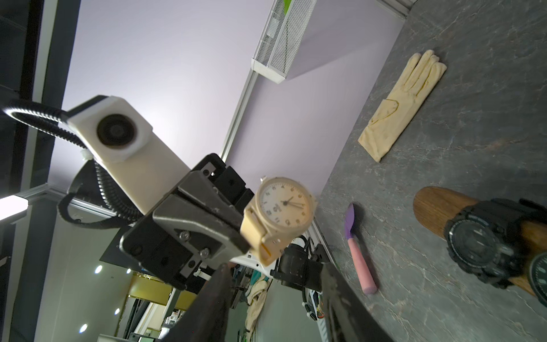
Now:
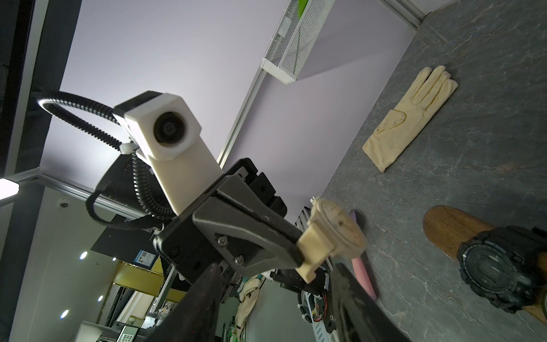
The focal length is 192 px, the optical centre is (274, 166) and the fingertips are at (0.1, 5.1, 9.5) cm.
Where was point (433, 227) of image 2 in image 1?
[423, 209]
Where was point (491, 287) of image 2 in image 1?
[477, 262]
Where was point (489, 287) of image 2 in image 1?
[475, 262]
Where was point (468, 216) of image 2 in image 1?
[454, 194]
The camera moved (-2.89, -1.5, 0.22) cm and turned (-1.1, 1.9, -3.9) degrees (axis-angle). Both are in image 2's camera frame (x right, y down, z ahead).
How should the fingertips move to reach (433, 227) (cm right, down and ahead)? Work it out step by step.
In image 1: (423, 209)
Lens distortion: small
With the camera's turn undone = (423, 209) rotated by (1.1, -1.9, 3.9) degrees = (409, 214)
Disparity in x = 409 − 433 = -24 px
Pixels from centre = 409 − 274 = 135 px
Depth = (focal length × move right − pixels from centre × move ahead) ÷ disparity = (192 × (-2.89) − 135 × 0.22) ÷ (-24) = (-554.88 − 29.7) ÷ (-24) = -584.58 ÷ (-24) = 24.4 cm
Right of the camera ≈ 20.2 cm
Down from the camera ≈ 7.3 cm
Offset = (right, down, depth) − fingertips = (20.2, 7.3, 24.4) − (0.1, 5.1, 9.5) = (20.1, 2.2, 14.9) cm
Would closing now pinch that exact spot? no
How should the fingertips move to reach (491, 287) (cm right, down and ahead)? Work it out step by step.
In image 1: (477, 262)
Lens distortion: small
With the camera's turn undone = (477, 262) rotated by (1.1, -1.9, 3.9) degrees = (456, 267)
Disparity in x = 456 − 491 = -35 px
Pixels from centre = 456 − 274 = 182 px
Depth = (focal length × move right − pixels from centre × move ahead) ÷ disparity = (192 × (-2.89) − 182 × 0.22) ÷ (-35) = (-554.88 − 40.04) ÷ (-35) = -594.92 ÷ (-35) = 17.0 cm
Right of the camera ≈ 19.3 cm
Down from the camera ≈ 10.1 cm
Offset = (right, down, depth) − fingertips = (19.3, 10.1, 17.0) − (0.1, 5.1, 9.5) = (19.2, 5.0, 7.5) cm
Would closing now pinch that exact spot? no
